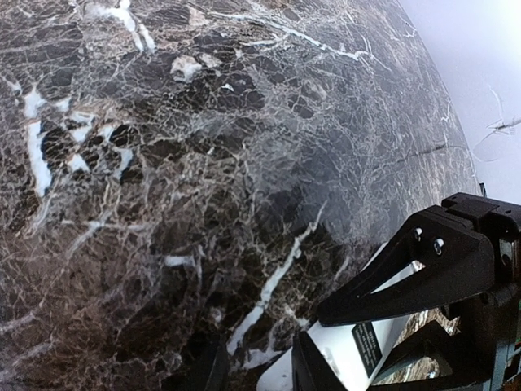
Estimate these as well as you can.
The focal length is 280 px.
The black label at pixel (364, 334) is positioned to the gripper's right.
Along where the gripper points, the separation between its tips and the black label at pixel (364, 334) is 0.020 m.
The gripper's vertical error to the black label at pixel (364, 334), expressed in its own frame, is 0.025 m down.
